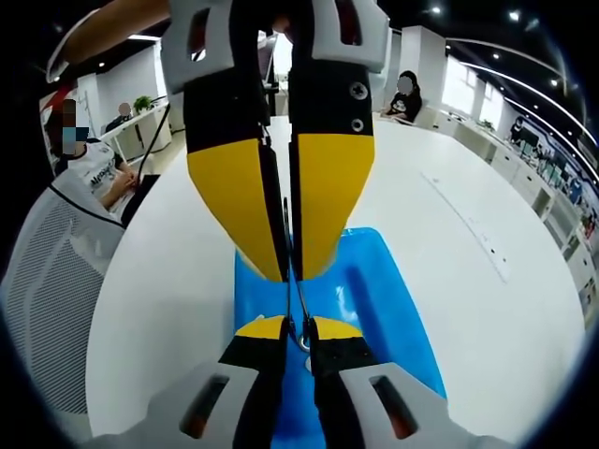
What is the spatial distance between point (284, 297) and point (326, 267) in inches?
4.77

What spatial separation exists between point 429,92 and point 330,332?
4.694 metres

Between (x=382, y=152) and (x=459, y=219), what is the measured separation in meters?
0.255

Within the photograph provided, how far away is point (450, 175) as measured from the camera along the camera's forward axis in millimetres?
386

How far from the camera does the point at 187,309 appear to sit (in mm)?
160

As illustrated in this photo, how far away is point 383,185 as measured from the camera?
0.322 metres

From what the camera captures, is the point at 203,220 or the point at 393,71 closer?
the point at 203,220

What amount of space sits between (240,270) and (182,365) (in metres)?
0.109

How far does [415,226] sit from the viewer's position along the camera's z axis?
0.820ft

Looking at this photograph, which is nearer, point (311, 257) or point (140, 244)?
point (311, 257)

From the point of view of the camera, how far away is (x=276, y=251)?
62mm

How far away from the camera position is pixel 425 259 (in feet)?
0.686

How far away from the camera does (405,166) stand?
0.386m

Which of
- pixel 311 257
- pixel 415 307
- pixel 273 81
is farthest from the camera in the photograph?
pixel 273 81

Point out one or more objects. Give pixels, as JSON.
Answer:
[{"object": "tweezers", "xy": [292, 271]}]

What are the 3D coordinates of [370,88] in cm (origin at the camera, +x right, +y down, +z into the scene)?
(1.9, -4.0, 4.3)

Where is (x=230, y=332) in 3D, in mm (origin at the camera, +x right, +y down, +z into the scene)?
(-62, 91, 149)

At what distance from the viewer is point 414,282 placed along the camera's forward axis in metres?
0.188
